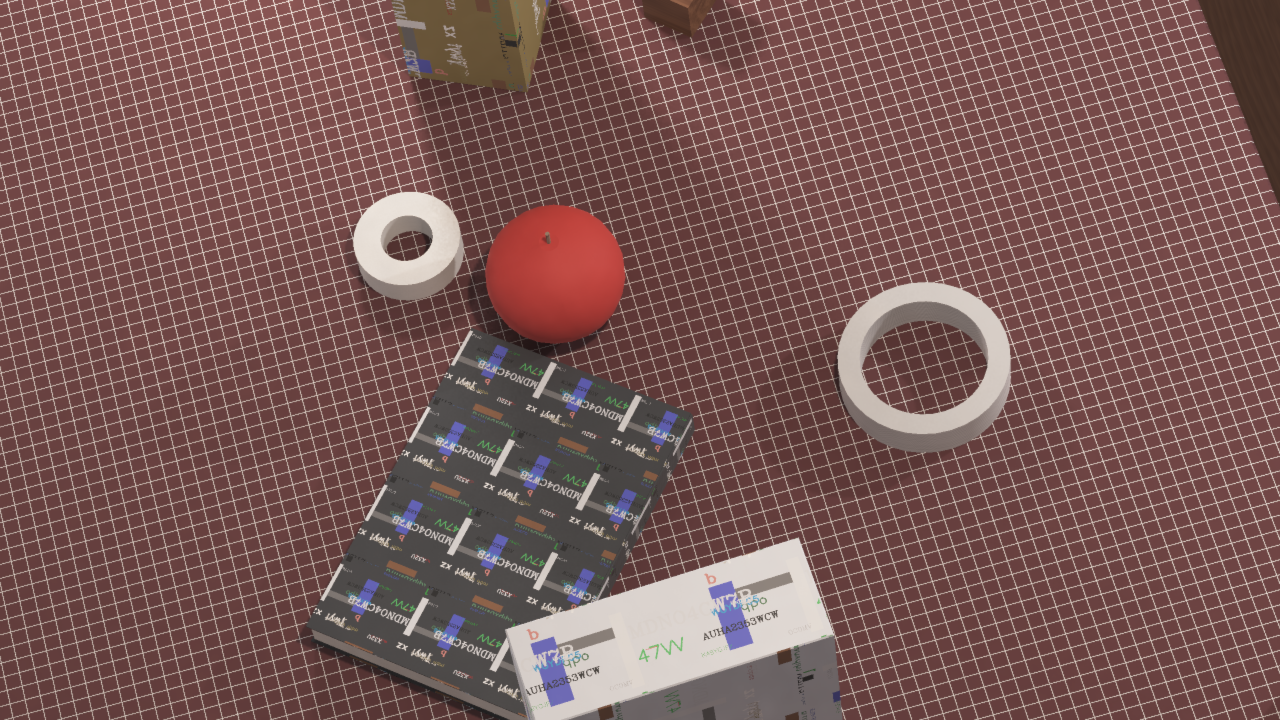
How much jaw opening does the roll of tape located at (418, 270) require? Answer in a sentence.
My estimate is 6 cm.
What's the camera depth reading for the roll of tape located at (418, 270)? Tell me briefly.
About 264 cm from the camera.
